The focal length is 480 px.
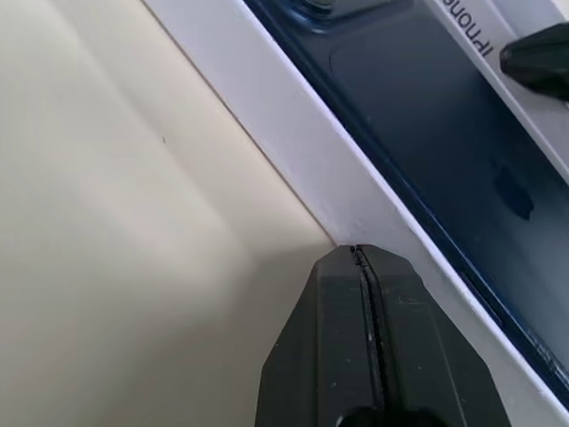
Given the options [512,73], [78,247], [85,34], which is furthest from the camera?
[512,73]

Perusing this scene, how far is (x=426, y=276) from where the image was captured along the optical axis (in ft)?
0.303

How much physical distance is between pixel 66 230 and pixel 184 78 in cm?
4.6

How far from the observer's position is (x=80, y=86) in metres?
0.096

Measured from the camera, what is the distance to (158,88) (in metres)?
0.105

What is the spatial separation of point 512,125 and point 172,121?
0.338 ft

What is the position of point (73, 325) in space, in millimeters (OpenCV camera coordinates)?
(-33, 17, 76)

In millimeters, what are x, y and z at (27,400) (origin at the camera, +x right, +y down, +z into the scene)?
(-36, 26, 69)

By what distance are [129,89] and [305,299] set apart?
0.059m

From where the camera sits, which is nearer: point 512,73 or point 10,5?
point 10,5

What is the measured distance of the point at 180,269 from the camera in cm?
8.9

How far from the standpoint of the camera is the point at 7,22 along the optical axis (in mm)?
95

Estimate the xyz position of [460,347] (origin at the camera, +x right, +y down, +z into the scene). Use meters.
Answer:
(0.024, 0.019, 0.065)

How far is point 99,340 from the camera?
0.251ft

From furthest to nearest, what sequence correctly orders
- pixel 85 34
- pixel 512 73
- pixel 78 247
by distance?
1. pixel 512 73
2. pixel 85 34
3. pixel 78 247

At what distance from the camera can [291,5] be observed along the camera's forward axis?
103mm

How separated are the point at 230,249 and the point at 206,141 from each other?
0.025m

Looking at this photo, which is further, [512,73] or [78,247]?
[512,73]

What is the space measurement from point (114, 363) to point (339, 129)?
58 millimetres

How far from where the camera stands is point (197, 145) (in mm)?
104

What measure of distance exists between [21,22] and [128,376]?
0.072 meters

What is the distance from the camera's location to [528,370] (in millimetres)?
88
